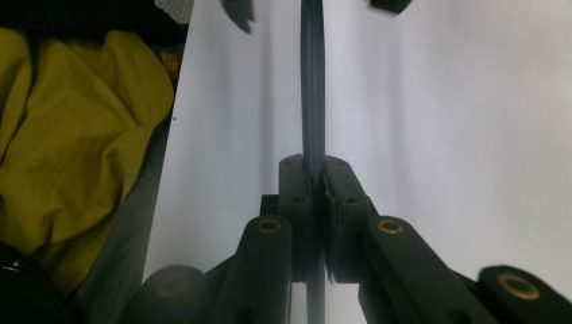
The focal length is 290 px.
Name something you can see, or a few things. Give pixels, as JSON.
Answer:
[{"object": "barrel", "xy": [312, 81]}]

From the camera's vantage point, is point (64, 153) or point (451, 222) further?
point (64, 153)

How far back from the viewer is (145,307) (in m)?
0.050

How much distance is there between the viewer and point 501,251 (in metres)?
0.164

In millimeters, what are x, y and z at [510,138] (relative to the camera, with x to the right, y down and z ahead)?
(139, -14, 180)

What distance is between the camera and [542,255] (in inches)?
6.38

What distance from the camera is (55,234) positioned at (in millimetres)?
222

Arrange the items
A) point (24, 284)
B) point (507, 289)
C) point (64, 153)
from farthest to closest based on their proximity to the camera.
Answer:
point (64, 153)
point (24, 284)
point (507, 289)

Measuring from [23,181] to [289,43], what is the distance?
215 millimetres

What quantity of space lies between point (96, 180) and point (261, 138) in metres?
0.158

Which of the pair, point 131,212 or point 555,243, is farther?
point 131,212

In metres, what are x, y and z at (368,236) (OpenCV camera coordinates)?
(0.019, 0.017, 0.068)

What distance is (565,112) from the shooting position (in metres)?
0.182

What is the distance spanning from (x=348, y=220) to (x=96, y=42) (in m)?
0.334

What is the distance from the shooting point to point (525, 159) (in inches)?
6.92

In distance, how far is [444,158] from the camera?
0.587 feet

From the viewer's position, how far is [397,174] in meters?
0.178

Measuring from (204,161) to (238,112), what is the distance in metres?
0.039
